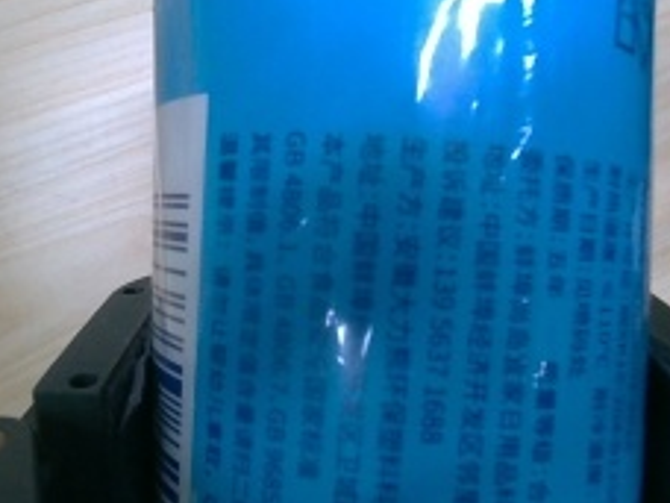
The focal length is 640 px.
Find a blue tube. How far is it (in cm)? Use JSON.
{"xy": [406, 63], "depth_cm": 5.8}
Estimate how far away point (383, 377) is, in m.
0.060
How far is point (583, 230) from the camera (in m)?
0.062
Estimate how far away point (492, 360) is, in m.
0.060
